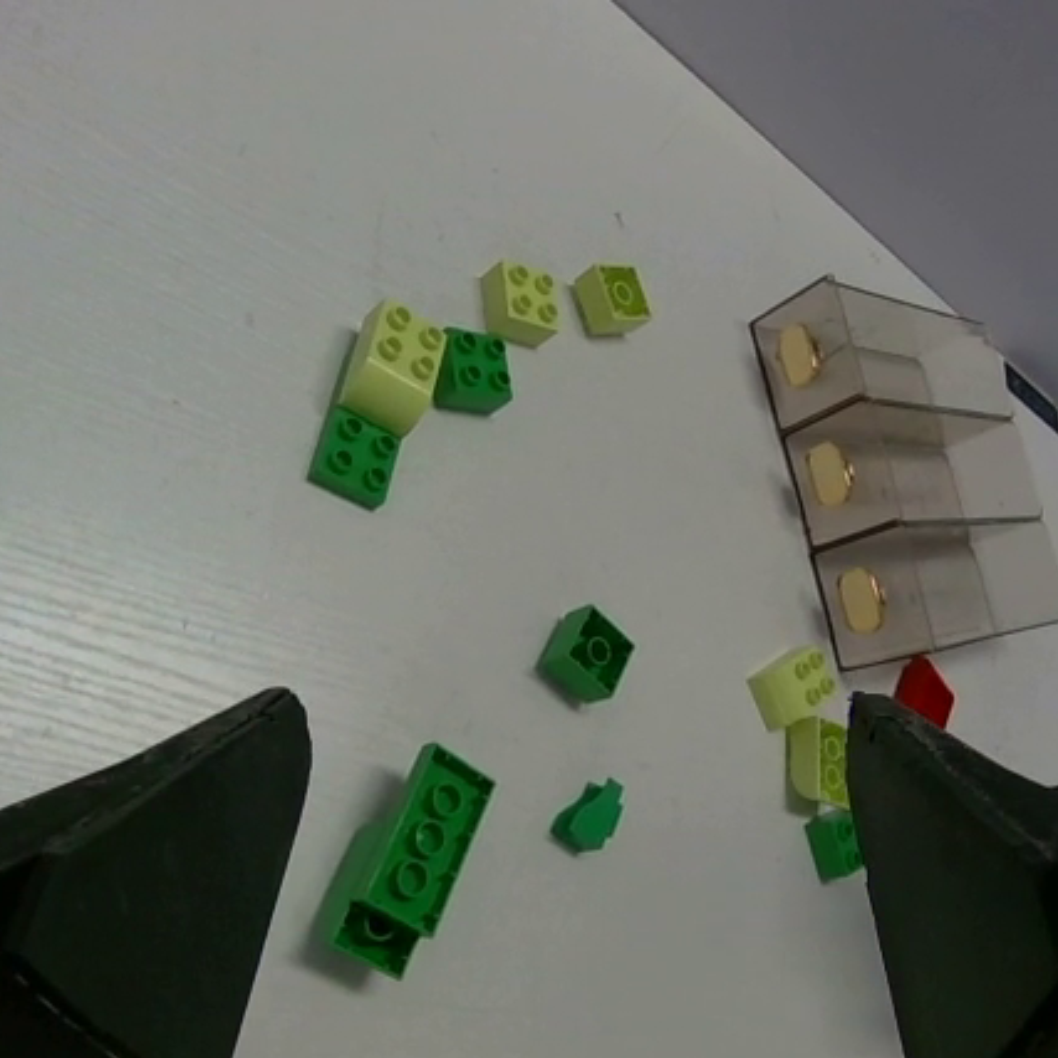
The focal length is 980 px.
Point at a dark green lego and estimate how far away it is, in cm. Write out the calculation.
Location: (474, 370)
Opposite edges: (470, 410), (484, 334)
Size in the image = sqrt((484 - 470)^2 + (410 - 334)^2) = 77 px
True size ≈ 3.6 cm
Distance = focal length * true size / size in the image = 980 * 3.6 / 77 = 45.8 cm
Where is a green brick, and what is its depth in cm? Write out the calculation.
Location: (585, 657)
Opposite edges: (559, 688), (613, 626)
Size in the image = sqrt((613 - 559)^2 + (688 - 626)^2) = 82 px
True size ≈ 3.8 cm
Distance = focal length * true size / size in the image = 980 * 3.8 / 82 = 45.4 cm
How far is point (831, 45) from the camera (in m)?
0.64
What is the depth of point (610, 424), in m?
0.52
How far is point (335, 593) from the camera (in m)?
0.39
